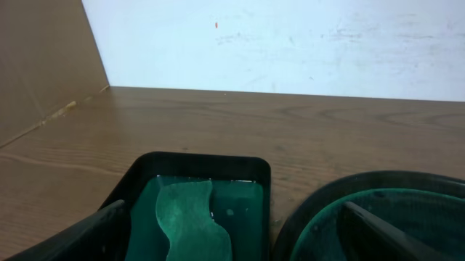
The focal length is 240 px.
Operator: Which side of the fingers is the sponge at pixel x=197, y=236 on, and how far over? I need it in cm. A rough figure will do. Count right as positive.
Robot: -4
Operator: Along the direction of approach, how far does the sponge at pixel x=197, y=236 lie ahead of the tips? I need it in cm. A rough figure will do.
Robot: 10
